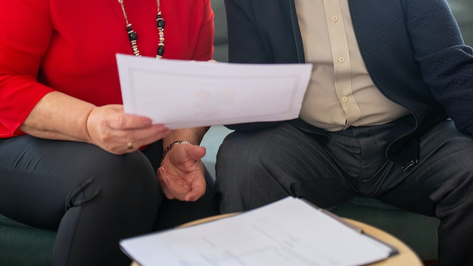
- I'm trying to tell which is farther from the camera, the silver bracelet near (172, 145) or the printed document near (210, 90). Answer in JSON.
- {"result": "silver bracelet"}
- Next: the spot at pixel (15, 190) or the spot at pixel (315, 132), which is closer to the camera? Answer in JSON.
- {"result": "spot at pixel (15, 190)"}
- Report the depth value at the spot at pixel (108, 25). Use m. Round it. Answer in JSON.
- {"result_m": 1.3}
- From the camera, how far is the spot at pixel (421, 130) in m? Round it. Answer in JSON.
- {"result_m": 1.4}
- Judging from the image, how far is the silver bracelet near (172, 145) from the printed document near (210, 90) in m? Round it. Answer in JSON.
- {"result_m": 0.4}
